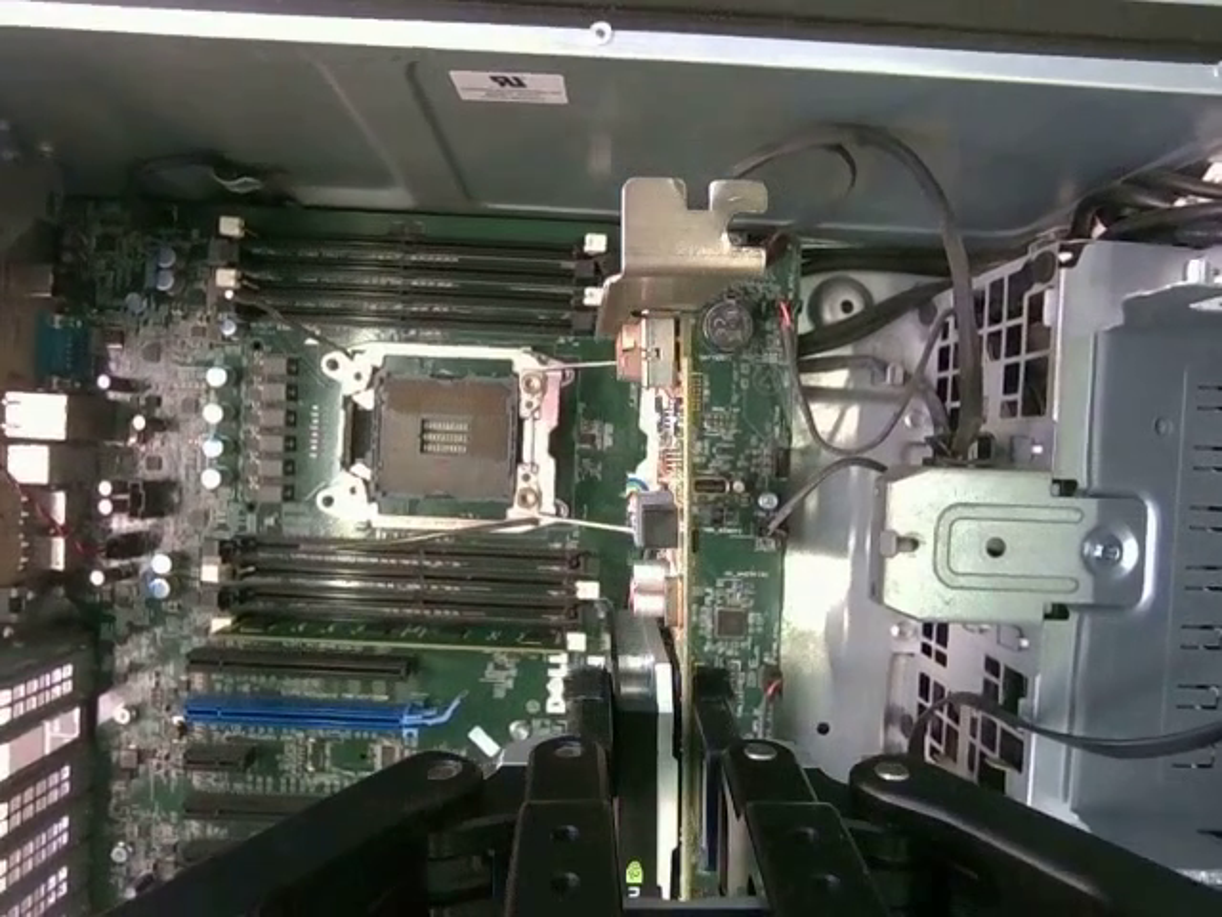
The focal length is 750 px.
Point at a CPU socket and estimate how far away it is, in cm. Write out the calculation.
Position in the image: (451, 438)
Endpoints: (342, 434), (548, 440)
Apparent span = √((548 − 342)² + (440 − 434)²) = 206 px
True span ≈ 8.5 cm
Distance from the camera = focal length × true span ÷ apparent span = 750 × 8.5 ÷ 206 = 30.9 cm
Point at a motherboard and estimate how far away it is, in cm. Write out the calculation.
Position in the image: (375, 497)
Endpoints: (54, 551), (779, 579)
Apparent span = √((779 − 54)² + (579 − 551)²) = 726 px
True span ≈ 29.2 cm
Distance from the camera = focal length × true span ÷ apparent span = 750 × 29.2 ÷ 726 = 30.2 cm
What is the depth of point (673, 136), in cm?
22.6
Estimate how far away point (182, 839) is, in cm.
31.3
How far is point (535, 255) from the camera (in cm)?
30.6
